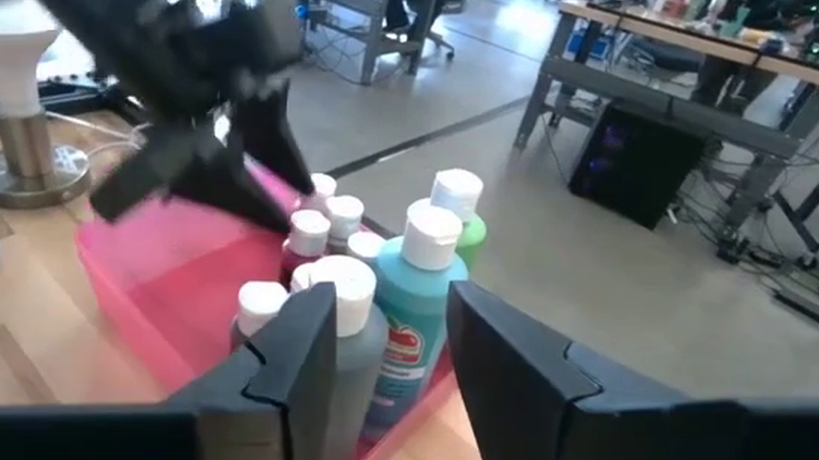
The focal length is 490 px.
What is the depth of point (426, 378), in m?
0.28
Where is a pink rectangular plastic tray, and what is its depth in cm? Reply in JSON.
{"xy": [171, 262], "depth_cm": 40.6}
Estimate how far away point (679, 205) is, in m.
2.50
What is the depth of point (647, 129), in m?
2.23
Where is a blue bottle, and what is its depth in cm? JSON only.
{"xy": [420, 265], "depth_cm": 24.4}
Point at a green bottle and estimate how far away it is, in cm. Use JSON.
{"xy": [456, 184], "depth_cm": 27.8}
